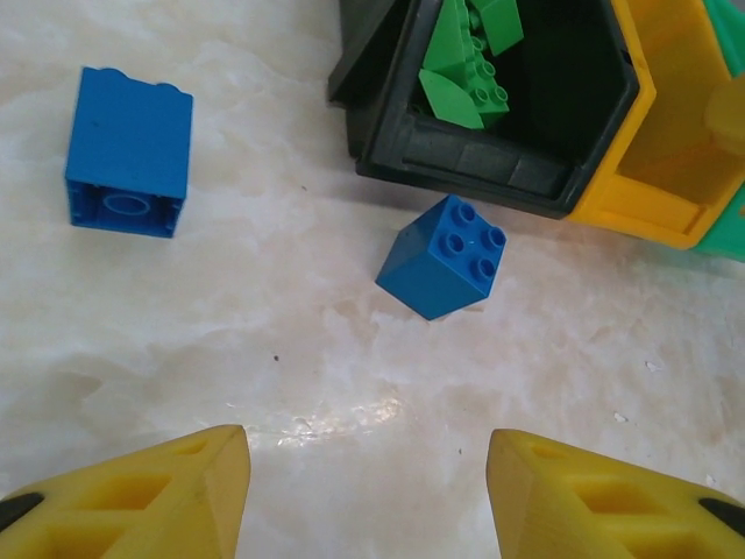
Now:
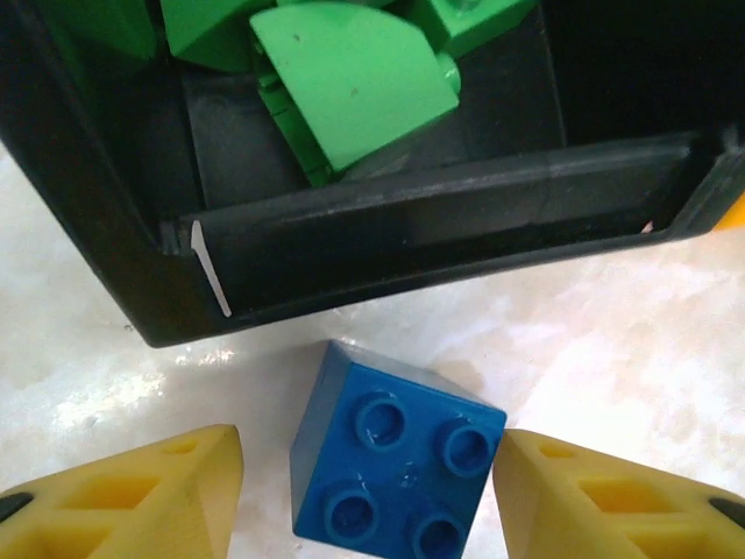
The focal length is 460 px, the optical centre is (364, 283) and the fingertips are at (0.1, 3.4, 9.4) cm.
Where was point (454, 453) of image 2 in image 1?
[492, 235]
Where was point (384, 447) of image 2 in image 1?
[469, 219]
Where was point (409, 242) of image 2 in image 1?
[461, 166]
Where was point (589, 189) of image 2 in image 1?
[530, 169]
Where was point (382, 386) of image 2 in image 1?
[464, 202]
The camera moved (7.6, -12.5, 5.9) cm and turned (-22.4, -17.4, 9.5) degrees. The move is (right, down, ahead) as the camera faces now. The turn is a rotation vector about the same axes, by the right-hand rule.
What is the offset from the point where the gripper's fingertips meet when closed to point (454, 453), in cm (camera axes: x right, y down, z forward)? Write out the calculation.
Same point in image 1: (492, 235)
Lens distortion: small
Without the rotation = (492, 235) rotated by (22.4, 17.4, -9.5) degrees = (668, -35)
Disparity in y = -35 - 453 = -488 px
Pixels from centre = -35 - 283 = -318 px
Depth = (focal length * move down - pixels from centre * move ahead) / disparity = (460 * (-12.5) - (-318) * 5.9) / (-488) = (-5750 - (-1876.2)) / (-488) = -3873.8 / (-488) = 7.9 cm
Right of the camera = (x - centre x) * depth / focal length = (454 - 364) * 7.9 / 460 = 1.5 cm
Down from the camera = (y - centre y) * depth / focal length = (453 - 283) * 7.9 / 460 = 2.9 cm
From the fingertips = (right, down, depth) - fingertips = (1.5, 2.9, 7.9) - (0.1, 3.4, 9.4) = (1.4, -0.5, -1.5) cm
Between the fingers? maybe
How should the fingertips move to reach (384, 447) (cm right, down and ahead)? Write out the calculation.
Same point in image 1: (469, 219)
Lens distortion: small
Without the rotation = (469, 219) rotated by (22.4, 17.4, -9.5) degrees = (633, -49)
Disparity in y = -49 - 447 = -496 px
Pixels from centre = -49 - 283 = -332 px
Depth = (focal length * move down - pixels from centre * move ahead) / disparity = (460 * (-12.5) - (-332) * 5.9) / (-496) = (-5750 - (-1958.8)) / (-496) = -3791.2 / (-496) = 7.6 cm
Right of the camera = (x - centre x) * depth / focal length = (384 - 364) * 7.6 / 460 = 0.3 cm
Down from the camera = (y - centre y) * depth / focal length = (447 - 283) * 7.6 / 460 = 2.7 cm
From the fingertips = (right, down, depth) - fingertips = (0.3, 2.7, 7.6) - (0.1, 3.4, 9.4) = (0.2, -0.7, -1.8) cm
Between the fingers? maybe
